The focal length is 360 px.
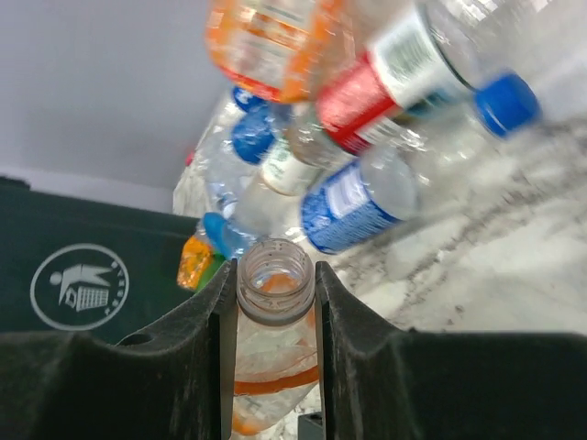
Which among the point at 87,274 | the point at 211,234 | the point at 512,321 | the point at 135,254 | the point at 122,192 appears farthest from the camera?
the point at 122,192

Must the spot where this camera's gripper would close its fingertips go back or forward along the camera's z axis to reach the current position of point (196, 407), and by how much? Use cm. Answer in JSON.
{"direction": "back", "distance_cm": 7.0}

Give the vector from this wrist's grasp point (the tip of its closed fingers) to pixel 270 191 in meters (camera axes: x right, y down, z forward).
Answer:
(-0.022, -0.053, 0.229)

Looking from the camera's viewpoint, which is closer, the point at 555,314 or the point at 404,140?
the point at 555,314

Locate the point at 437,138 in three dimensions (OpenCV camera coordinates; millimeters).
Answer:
(101, -60, 256)

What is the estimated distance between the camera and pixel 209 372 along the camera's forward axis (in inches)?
3.54

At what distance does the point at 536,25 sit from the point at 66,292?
0.627 m

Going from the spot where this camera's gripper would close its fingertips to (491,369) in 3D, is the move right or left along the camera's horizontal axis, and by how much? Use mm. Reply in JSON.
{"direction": "right", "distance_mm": 23}

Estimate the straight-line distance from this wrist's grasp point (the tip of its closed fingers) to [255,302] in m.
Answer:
0.022

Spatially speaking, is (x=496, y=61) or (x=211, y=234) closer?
(x=496, y=61)

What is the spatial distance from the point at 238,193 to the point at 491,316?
37.0cm

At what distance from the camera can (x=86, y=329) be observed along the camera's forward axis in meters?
0.553

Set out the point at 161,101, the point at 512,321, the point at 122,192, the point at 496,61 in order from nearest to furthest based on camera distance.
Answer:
the point at 512,321 → the point at 496,61 → the point at 161,101 → the point at 122,192

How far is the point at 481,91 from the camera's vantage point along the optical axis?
184 mm

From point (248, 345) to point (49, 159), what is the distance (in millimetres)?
879

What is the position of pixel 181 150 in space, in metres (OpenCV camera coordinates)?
(-0.268, -0.167, 0.834)

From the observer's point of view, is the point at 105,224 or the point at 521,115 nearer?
the point at 521,115

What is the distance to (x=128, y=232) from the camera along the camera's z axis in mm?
589

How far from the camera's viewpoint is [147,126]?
74.1 cm

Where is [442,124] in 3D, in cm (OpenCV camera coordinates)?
(10.4, -7.0, 25.3)

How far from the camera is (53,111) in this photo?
0.666 meters

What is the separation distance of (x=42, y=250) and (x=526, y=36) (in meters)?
0.612

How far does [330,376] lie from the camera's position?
0.343 feet

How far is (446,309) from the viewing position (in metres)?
0.236

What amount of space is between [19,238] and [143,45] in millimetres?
341

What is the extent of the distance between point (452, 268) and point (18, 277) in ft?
1.851

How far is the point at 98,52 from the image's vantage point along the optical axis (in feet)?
1.832
